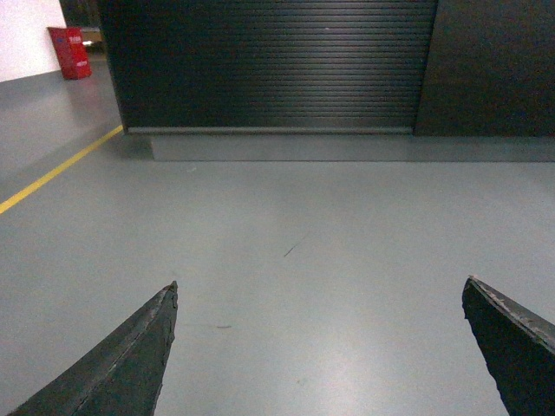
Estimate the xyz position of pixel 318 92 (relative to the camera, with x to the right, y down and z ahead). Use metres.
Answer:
(0.149, -0.535, 1.502)

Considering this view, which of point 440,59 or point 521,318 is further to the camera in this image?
point 440,59

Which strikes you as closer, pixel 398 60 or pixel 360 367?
pixel 360 367

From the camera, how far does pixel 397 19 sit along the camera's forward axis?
1401mm

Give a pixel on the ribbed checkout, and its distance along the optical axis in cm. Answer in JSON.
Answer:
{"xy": [270, 65], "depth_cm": 148.9}

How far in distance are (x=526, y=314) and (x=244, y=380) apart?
71.6 centimetres

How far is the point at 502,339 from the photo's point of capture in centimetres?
8.0

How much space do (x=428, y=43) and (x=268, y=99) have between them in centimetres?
70.0

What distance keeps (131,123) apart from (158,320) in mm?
1858

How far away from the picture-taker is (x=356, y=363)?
737 millimetres

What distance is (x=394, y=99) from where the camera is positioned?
4.969 feet

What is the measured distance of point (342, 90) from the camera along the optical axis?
1498mm

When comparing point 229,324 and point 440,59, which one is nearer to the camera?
point 229,324

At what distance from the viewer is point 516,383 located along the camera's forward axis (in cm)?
7.7

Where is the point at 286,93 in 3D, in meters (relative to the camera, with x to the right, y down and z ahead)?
(0.011, -0.533, 1.507)

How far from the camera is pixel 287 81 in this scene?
149.4 centimetres

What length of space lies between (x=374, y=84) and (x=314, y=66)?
0.269 metres

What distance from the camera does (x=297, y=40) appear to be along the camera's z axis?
4.694ft
